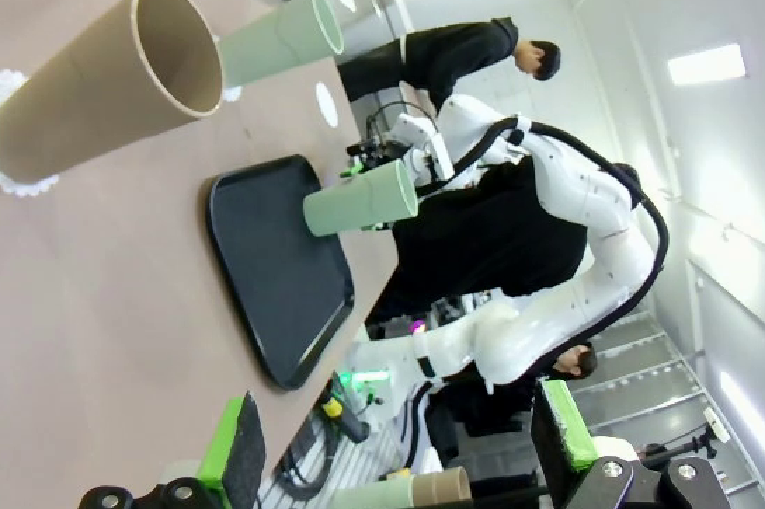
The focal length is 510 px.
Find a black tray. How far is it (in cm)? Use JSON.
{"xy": [289, 281], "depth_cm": 66.2}
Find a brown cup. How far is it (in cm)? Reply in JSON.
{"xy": [139, 75], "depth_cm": 23.4}
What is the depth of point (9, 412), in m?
0.247
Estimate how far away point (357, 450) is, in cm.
103.0
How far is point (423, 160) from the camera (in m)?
0.840
